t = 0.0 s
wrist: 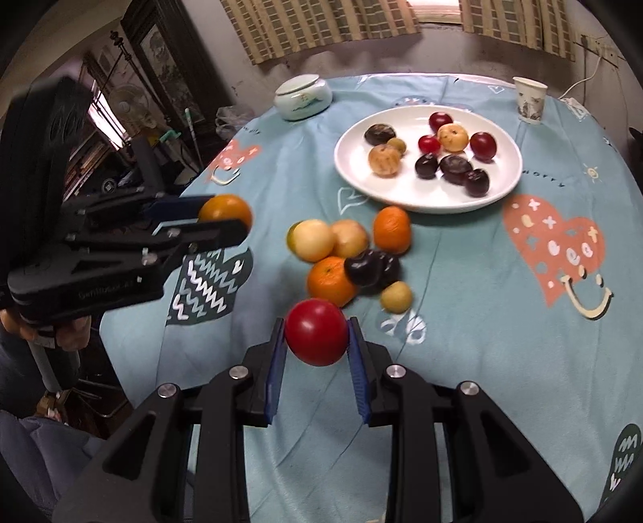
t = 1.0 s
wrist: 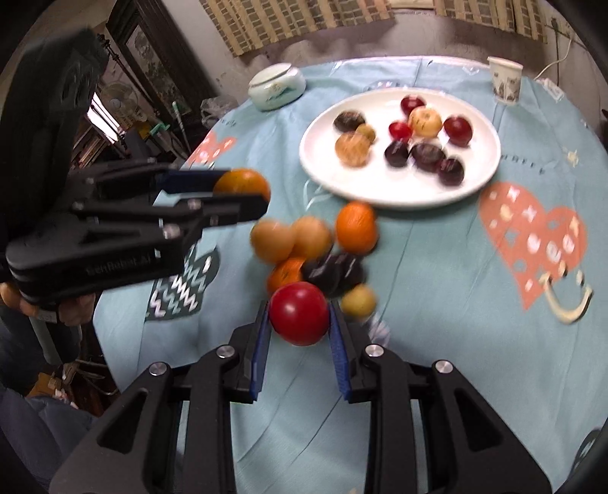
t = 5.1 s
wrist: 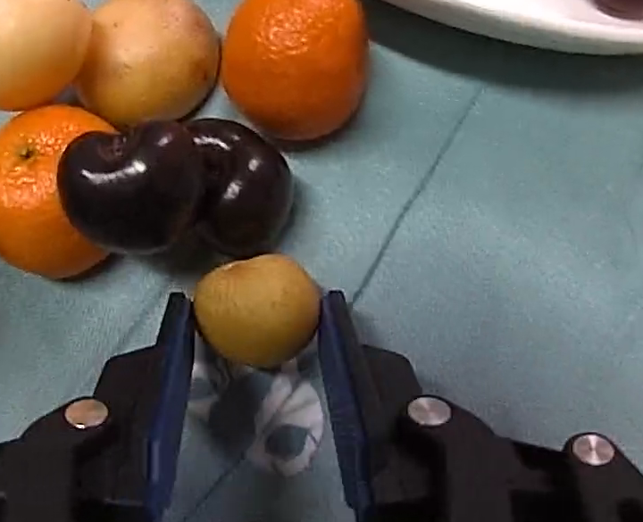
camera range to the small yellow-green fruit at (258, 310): 11.2 cm
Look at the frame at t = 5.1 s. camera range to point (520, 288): 13.8 cm
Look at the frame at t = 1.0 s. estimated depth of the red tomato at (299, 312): 10.2 cm
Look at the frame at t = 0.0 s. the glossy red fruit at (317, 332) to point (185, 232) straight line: 8.4 cm
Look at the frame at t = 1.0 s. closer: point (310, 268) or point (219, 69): point (310, 268)
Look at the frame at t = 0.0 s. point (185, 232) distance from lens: 11.6 cm
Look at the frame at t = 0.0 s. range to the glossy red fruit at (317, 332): 10.1 cm
